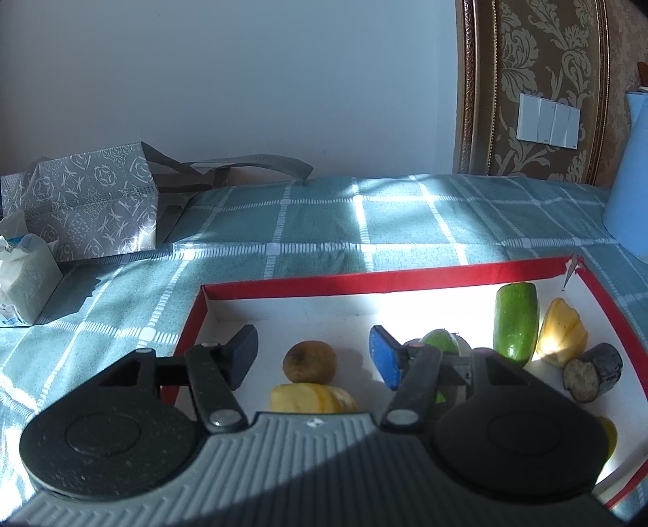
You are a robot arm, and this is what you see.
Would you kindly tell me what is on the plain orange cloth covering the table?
The cloth is teal and checked, not plain orange; a box of produce is on it.
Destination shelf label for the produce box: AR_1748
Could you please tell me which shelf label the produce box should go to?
AR_1748
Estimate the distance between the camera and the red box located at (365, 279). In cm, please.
approx. 20.5 cm
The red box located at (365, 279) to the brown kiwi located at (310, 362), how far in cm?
approx. 7.4 cm
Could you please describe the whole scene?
A dark gripper reaches over a table covered with a checked cloth, where a shallow white box with a red rim holds several pieces of produce. A patterned grey bag and a small white packet sit on the left, and a light blue vessel stands at the right edge. Behind the table are a pale wall and a panel of ornate wallpaper with light switches.
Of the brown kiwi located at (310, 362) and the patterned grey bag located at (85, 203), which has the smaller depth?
the brown kiwi
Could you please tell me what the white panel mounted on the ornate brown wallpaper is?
A light switch panel
